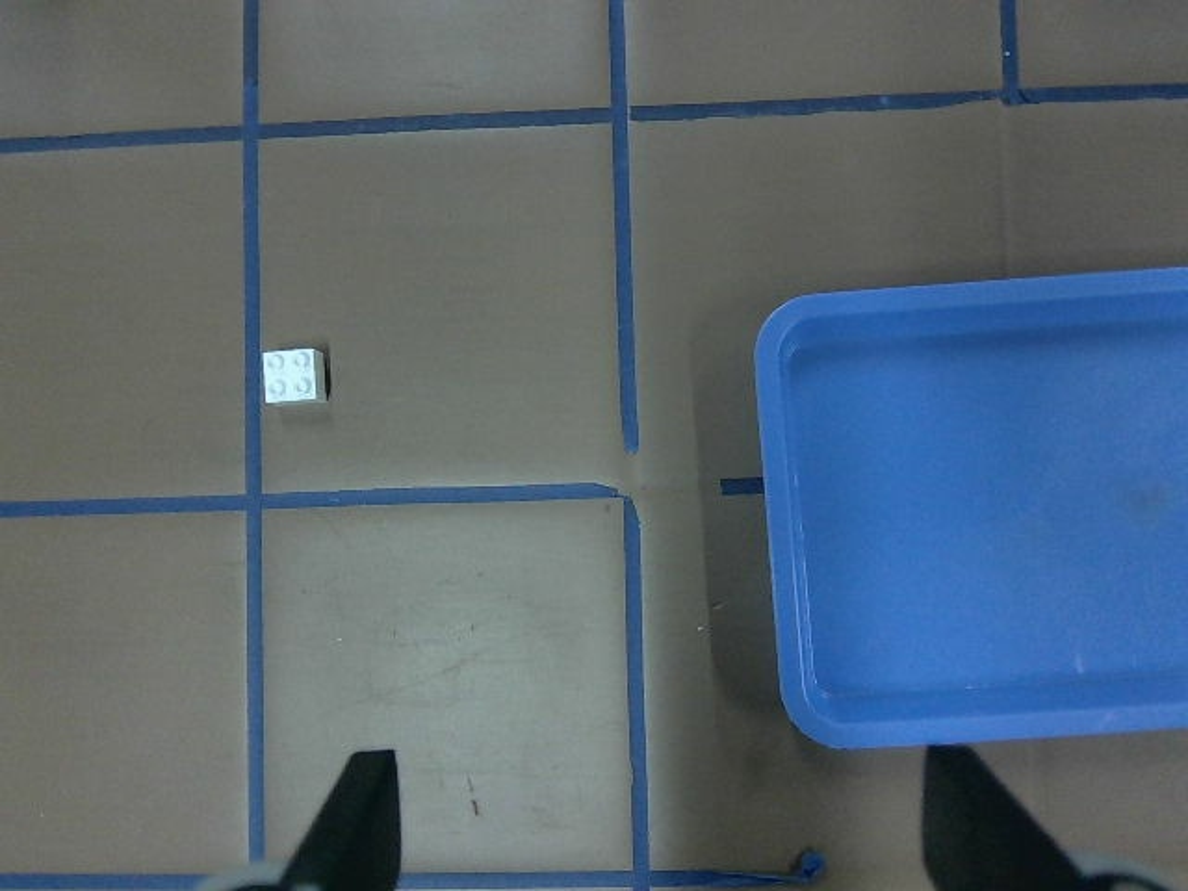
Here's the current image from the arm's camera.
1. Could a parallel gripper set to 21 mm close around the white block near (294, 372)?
no
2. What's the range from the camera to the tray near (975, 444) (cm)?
53.0 cm
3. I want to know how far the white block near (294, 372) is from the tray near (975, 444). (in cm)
42.7 cm
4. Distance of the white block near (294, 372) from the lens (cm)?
54.5 cm
